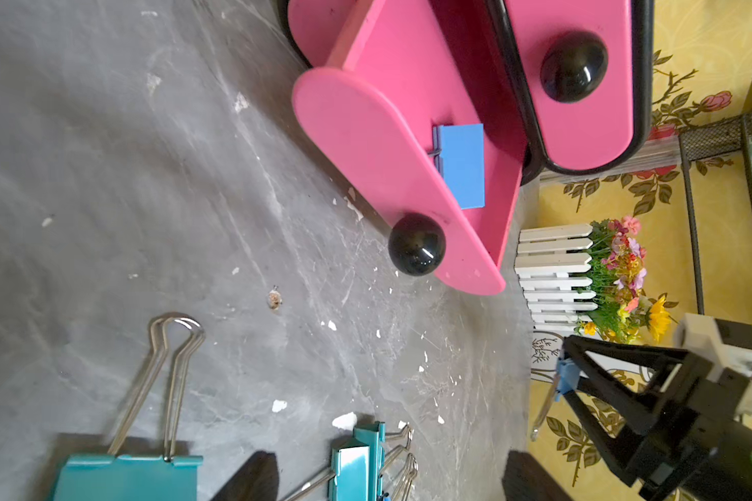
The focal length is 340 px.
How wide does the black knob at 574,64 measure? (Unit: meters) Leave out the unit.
0.030
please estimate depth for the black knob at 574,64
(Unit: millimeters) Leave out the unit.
168
